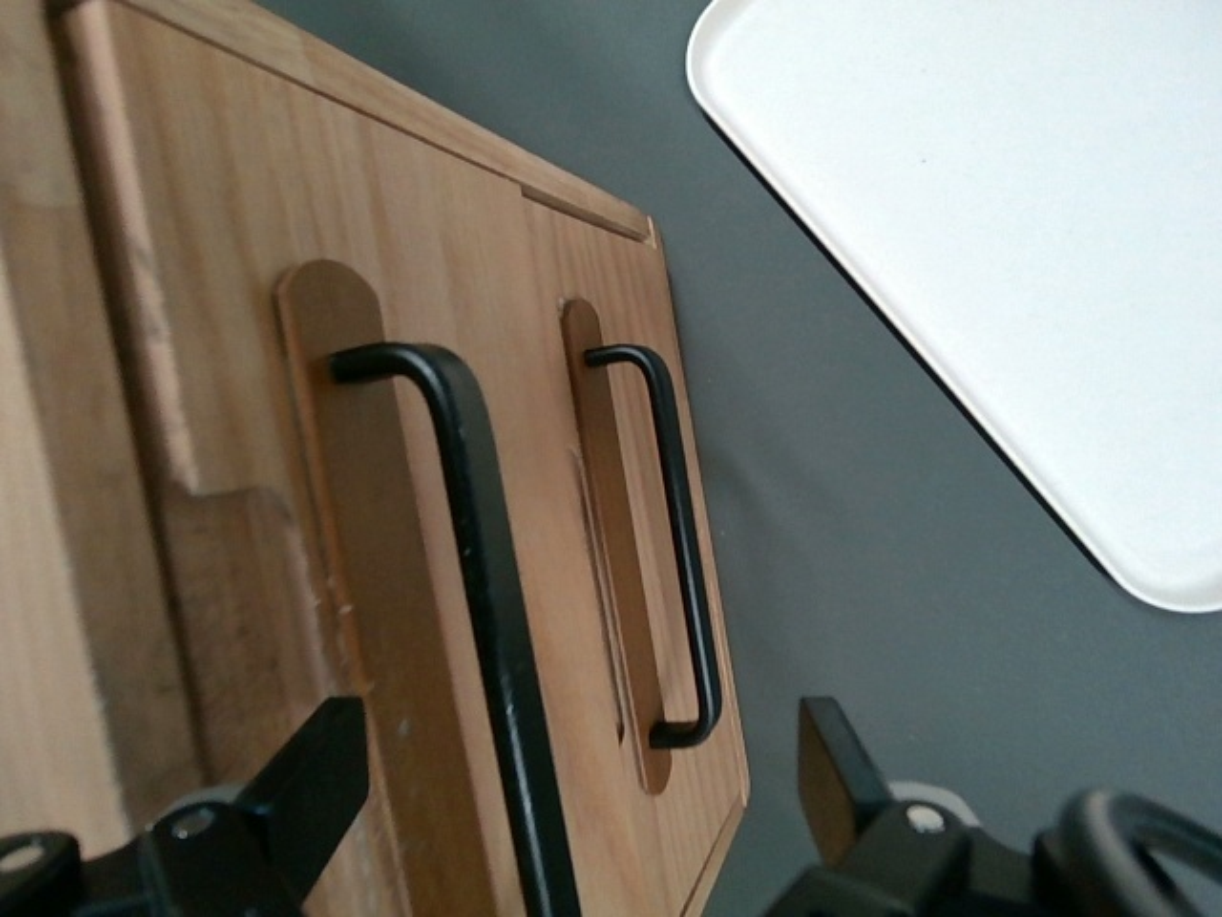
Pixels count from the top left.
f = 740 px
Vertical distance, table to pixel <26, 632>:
332 millimeters.
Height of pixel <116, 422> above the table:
317 millimeters.
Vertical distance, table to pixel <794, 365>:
0 millimeters.
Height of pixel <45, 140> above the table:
317 millimeters.
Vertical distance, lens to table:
403 millimeters.
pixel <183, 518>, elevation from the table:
310 millimeters.
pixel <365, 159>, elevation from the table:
235 millimeters.
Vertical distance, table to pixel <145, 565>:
319 millimeters.
